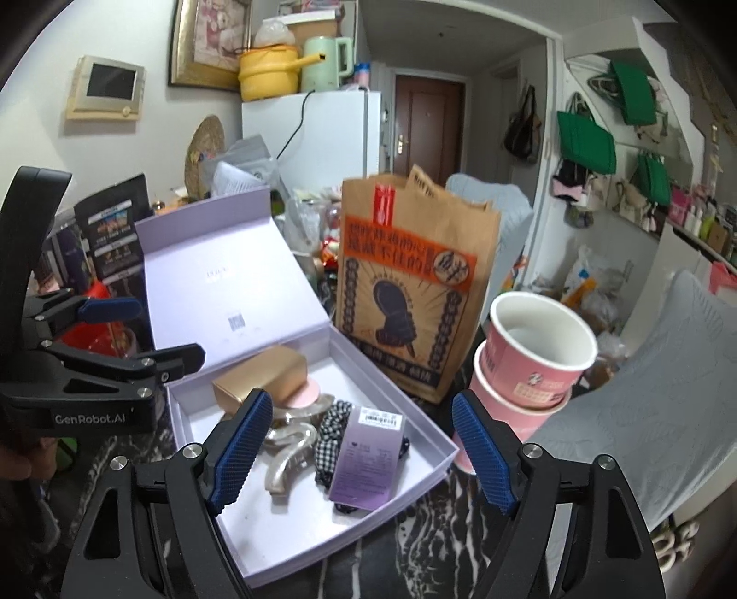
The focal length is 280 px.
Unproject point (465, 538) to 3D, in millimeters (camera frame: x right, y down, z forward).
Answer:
(95, 207, 189)

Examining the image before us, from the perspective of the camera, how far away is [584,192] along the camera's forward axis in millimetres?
1244

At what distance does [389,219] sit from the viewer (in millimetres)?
252

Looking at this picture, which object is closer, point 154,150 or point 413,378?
point 413,378

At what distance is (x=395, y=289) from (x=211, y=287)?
23.9cm

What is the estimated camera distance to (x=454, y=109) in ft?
9.229

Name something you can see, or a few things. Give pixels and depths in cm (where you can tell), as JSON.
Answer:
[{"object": "gold box", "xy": [262, 382]}, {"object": "open lilac gift box", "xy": [428, 444], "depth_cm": 25.0}, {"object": "checked scrunchie", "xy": [333, 431], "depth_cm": 25.8}, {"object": "brown paper bag", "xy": [409, 295], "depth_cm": 28.0}, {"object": "small purple box", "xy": [368, 455], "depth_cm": 22.0}]

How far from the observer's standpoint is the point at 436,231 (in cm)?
22.8

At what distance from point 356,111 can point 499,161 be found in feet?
6.584

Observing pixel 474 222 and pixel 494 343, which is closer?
pixel 494 343

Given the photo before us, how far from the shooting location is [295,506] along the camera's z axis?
0.217m

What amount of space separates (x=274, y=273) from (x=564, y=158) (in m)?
1.809

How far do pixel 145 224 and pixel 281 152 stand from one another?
71.6 cm

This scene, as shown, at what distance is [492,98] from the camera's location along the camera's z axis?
204.6cm

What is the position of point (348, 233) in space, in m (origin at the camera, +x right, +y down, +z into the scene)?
(-0.015, -0.082, 0.279)

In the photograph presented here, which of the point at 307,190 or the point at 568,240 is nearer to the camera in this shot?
the point at 307,190

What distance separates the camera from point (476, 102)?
95.99 inches

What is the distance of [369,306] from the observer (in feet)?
1.032
